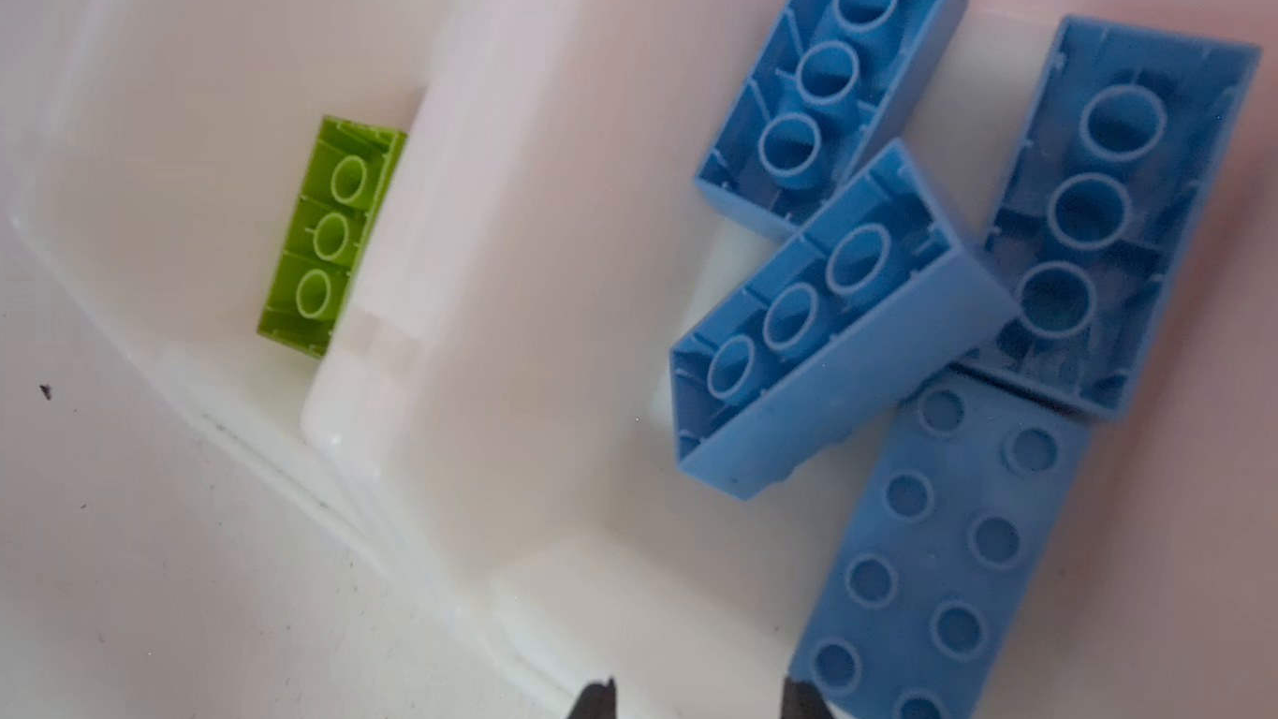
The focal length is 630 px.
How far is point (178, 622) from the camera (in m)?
0.217
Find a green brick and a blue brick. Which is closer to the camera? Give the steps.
Green brick: at (353, 150), depth ≈ 18.9 cm
Blue brick: at (877, 2), depth ≈ 13.3 cm
Depths: 13.3 < 18.9
Closer: blue brick
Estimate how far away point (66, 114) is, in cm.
14.1
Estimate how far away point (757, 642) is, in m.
0.143
